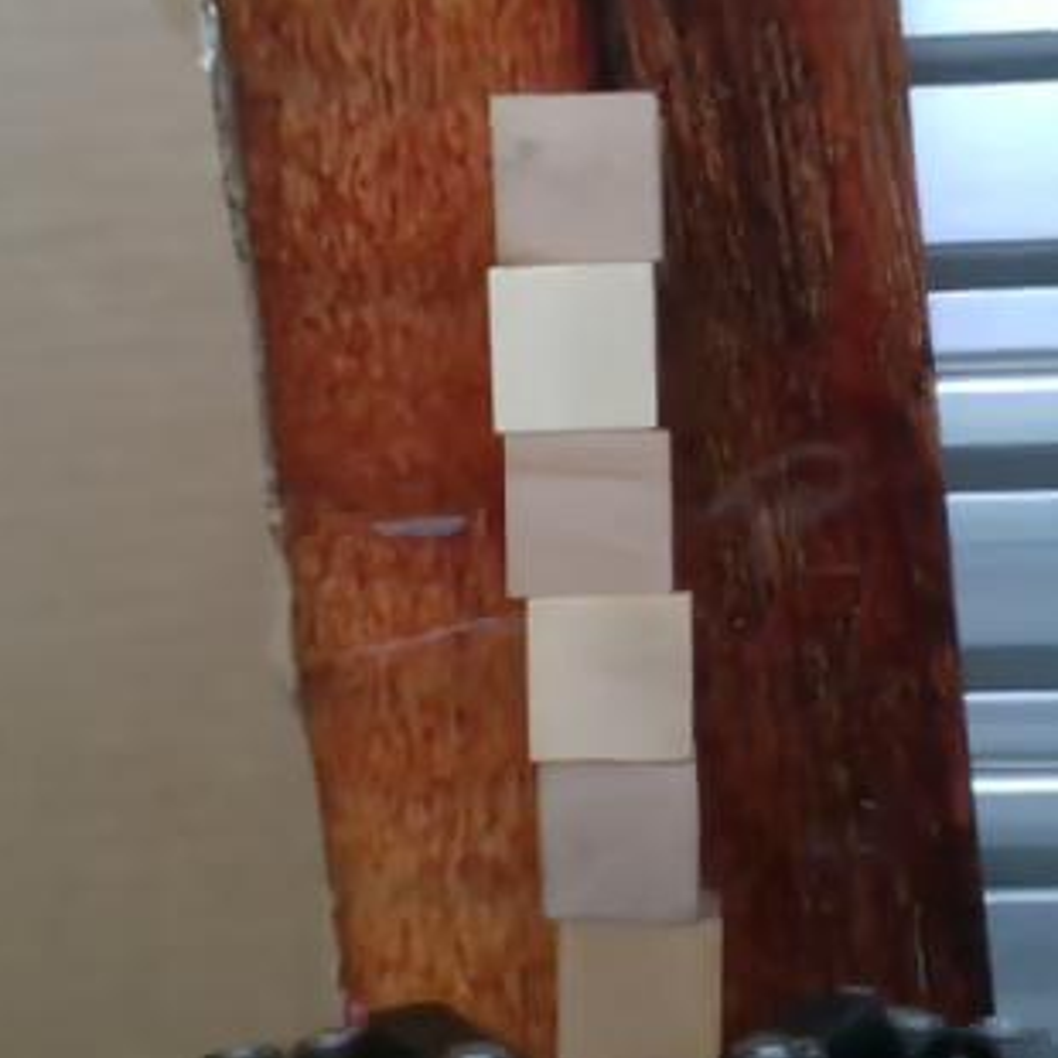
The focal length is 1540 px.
How wide does the small pale wooden block located at <609, 639> measure?
[A] 29 mm [B] 54 mm
-> [A]
From where this photo was taken, how far away is the small pale wooden block located at <609, 639>?
[A] 549 mm [B] 275 mm
-> [B]
